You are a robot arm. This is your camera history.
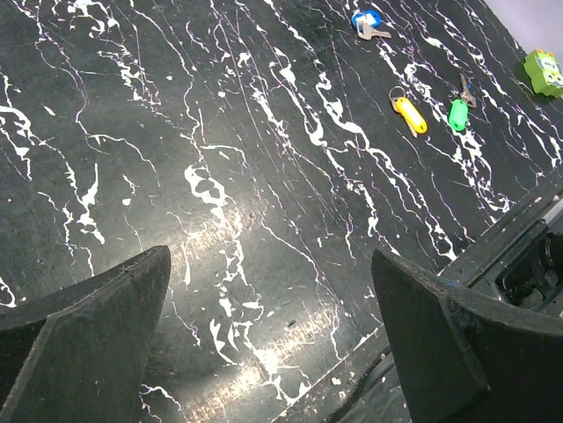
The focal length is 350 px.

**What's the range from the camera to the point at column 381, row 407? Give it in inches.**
11.0 in

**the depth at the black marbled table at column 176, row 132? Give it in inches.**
11.7 in

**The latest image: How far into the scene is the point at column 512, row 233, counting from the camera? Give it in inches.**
15.7 in

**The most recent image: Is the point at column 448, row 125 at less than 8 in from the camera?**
nope

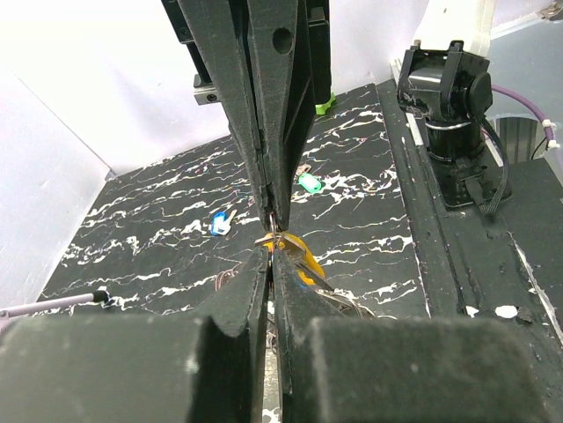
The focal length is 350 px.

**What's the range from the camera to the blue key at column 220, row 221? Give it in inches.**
22.8 in

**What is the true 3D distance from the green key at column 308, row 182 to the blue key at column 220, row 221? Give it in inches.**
6.3 in

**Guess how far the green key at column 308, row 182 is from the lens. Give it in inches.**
21.5 in

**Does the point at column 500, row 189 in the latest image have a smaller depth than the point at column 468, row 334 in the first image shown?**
nope

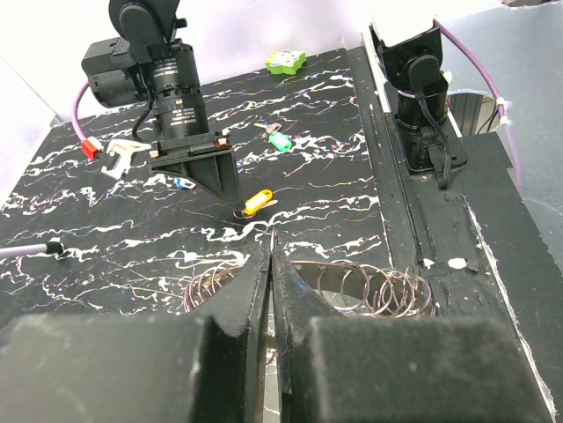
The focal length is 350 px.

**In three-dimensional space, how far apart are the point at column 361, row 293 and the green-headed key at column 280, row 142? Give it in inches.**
11.0 in

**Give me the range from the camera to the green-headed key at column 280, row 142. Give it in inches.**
21.5 in

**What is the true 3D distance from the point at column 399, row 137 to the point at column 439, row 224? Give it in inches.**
5.8 in

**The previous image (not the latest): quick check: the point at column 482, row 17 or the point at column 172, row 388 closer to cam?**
the point at column 172, row 388

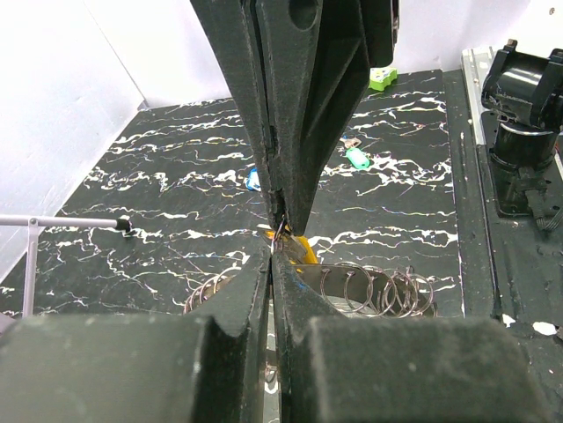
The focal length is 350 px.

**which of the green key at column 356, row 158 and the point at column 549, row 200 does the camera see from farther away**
the green key at column 356, row 158

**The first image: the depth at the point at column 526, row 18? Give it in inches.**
21.1 in

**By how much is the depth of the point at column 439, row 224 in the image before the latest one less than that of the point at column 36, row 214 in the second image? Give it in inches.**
12.8 in

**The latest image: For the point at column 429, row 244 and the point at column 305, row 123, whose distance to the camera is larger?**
the point at column 429, row 244

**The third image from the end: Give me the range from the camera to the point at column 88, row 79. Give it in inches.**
28.7 in

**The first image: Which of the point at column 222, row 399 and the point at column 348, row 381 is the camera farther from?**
the point at column 348, row 381

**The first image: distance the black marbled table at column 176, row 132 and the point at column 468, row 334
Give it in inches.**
10.8 in

